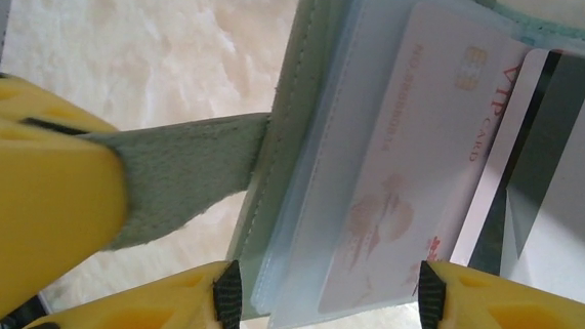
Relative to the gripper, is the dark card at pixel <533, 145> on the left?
No.
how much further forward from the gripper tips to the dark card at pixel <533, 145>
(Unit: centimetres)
3.4cm.
